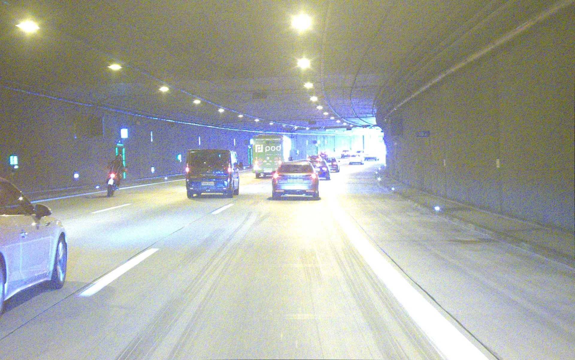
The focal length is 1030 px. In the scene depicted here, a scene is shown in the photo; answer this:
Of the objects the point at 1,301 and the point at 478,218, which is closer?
the point at 1,301

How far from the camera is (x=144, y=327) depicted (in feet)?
30.6

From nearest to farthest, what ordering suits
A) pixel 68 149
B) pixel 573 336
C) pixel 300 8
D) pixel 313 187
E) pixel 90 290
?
pixel 573 336, pixel 90 290, pixel 300 8, pixel 313 187, pixel 68 149

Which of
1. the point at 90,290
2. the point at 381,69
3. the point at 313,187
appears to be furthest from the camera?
the point at 381,69

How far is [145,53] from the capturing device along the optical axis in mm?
33855

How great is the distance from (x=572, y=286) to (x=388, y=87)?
43273mm

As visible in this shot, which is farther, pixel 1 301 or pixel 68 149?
pixel 68 149

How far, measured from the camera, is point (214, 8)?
24179 millimetres

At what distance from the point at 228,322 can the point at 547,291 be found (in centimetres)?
436

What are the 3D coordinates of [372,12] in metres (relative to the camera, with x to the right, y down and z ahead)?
(2.16, -4.06, 25.68)

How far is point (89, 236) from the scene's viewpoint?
65.8 ft

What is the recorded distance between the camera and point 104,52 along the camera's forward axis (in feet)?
109

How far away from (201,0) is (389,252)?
846 cm

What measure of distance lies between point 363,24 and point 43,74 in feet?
53.4

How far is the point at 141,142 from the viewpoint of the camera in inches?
2496

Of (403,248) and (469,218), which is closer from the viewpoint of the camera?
(403,248)

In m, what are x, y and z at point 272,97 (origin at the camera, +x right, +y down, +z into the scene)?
(-0.74, -4.22, 55.23)

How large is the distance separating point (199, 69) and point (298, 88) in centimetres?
1421

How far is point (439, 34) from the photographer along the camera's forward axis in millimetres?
30171

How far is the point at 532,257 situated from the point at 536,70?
6.36m

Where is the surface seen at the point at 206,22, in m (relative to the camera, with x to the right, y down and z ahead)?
(-2.03, -3.93, 26.40)

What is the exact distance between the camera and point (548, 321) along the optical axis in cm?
985

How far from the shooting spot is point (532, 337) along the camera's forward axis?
890 cm
